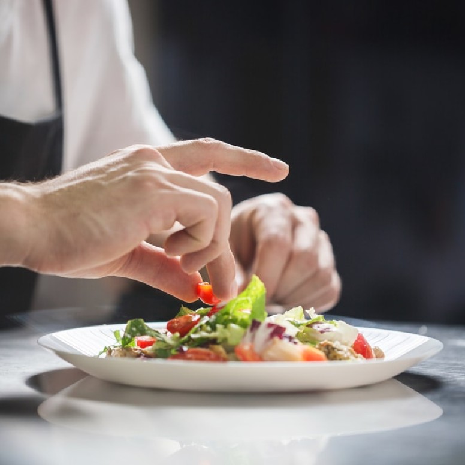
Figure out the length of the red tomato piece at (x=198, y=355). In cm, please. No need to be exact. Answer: 4 centimetres
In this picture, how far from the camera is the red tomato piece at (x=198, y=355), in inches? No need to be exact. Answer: 30 inches
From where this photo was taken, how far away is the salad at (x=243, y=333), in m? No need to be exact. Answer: 0.76 metres
